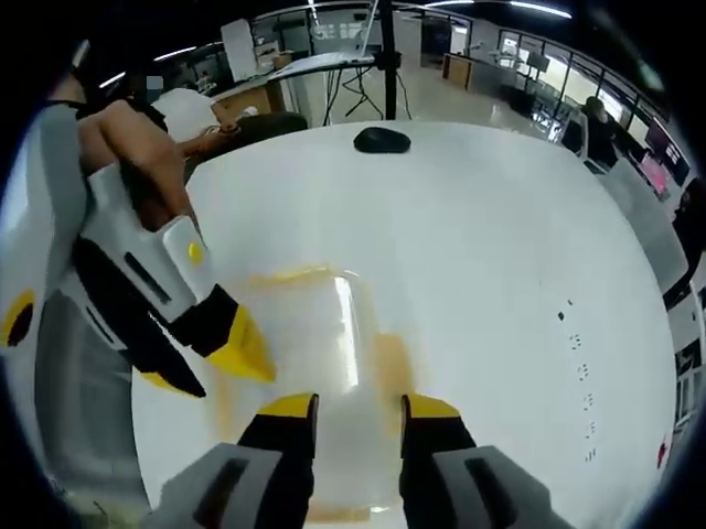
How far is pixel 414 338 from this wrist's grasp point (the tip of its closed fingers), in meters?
0.10

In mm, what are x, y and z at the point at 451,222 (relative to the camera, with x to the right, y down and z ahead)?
(126, -77, 278)

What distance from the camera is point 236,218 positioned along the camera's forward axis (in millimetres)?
309

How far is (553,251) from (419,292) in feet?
0.77

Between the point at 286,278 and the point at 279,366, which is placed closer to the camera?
the point at 279,366

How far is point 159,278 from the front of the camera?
0.205ft

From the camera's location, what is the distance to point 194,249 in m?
0.07

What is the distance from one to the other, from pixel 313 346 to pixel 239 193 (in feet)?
0.96

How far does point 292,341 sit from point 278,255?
0.354 ft

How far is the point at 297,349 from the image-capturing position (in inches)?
8.38

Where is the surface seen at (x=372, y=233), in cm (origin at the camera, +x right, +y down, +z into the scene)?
(2.1, -5.8, 27.4)

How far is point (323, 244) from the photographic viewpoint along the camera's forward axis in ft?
0.89

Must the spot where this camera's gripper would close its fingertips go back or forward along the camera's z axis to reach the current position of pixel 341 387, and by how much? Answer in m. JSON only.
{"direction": "forward", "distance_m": 0.067}

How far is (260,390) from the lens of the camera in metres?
0.19

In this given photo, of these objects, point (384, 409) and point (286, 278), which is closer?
point (384, 409)

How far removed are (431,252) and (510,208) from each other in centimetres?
17.5

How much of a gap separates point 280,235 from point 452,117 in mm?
2818

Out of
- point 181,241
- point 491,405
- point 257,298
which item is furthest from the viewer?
point 257,298

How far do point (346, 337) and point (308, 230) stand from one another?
5.66 inches

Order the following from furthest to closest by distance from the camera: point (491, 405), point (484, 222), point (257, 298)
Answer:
point (484, 222) > point (257, 298) > point (491, 405)

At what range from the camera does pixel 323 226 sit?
11.18 inches

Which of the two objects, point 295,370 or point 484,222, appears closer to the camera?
point 295,370

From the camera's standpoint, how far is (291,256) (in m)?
0.27

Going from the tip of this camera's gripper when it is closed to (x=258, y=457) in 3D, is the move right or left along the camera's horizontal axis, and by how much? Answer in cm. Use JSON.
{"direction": "left", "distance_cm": 3.8}

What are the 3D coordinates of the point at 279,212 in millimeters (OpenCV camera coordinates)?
(-106, -97, 305)

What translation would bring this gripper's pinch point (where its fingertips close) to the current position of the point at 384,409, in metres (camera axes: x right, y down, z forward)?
(0.015, 0.058, 0.054)

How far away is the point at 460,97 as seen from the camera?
8.236 feet
